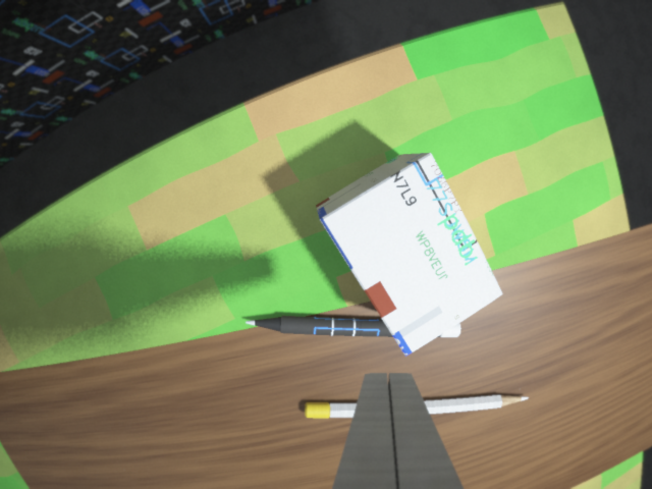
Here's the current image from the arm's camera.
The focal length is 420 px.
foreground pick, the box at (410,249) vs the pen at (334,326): box
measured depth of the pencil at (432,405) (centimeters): 23.6
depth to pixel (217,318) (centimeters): 22.6
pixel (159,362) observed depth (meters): 0.230
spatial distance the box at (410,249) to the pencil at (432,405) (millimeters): 123
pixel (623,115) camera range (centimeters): 95.1
